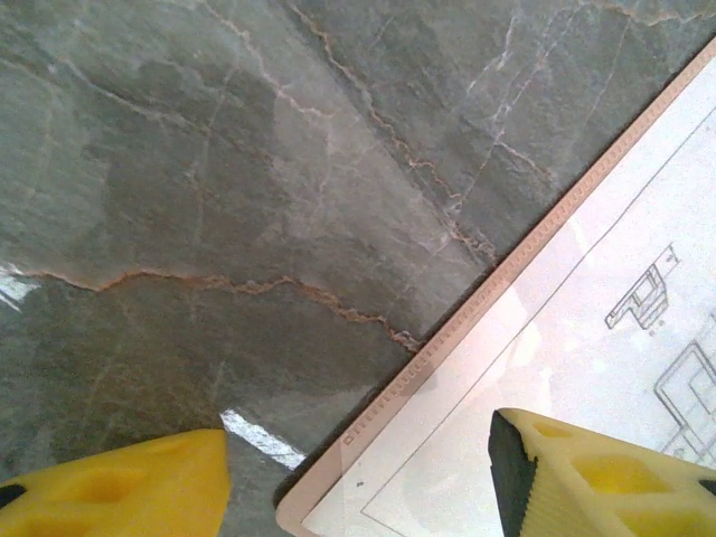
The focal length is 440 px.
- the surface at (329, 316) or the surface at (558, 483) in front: The surface at (558, 483)
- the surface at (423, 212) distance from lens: 93 millimetres
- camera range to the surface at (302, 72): 77 millimetres
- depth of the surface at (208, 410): 89 millimetres
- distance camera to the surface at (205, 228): 79 millimetres
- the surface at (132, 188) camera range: 73 millimetres
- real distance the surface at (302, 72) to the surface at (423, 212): 36 millimetres
